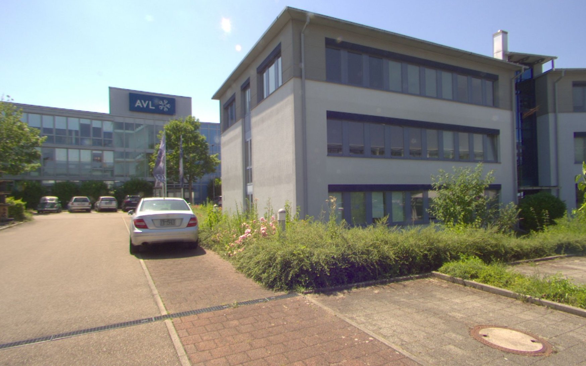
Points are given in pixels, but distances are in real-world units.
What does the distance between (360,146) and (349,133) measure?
89 cm

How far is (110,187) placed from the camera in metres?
36.9

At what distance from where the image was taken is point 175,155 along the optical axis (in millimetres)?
36552

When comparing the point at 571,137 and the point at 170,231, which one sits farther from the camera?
the point at 571,137

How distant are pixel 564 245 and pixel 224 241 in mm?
9183

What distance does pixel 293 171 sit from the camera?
1432 centimetres

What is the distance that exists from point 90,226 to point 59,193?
2342 cm

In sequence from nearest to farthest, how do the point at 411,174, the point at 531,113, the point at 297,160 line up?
1. the point at 297,160
2. the point at 411,174
3. the point at 531,113

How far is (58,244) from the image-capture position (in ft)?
33.7

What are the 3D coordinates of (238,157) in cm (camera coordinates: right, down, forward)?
(-364, -161, 2193)

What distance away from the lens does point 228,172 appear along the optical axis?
24368mm

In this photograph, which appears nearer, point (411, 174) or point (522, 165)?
point (411, 174)

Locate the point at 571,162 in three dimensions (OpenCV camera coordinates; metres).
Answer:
(17.89, -1.27, 21.39)

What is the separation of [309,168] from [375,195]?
13.0 feet

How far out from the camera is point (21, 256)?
8.28 meters

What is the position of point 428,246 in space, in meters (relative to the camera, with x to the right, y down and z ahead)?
(2.73, 1.24, 6.65)

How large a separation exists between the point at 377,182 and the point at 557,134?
47.0ft

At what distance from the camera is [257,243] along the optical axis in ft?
21.1

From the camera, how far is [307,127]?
14363 mm

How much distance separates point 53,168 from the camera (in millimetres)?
37807

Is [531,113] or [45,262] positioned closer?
[45,262]

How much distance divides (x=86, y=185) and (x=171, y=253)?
3410 centimetres

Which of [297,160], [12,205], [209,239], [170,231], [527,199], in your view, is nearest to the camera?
[170,231]
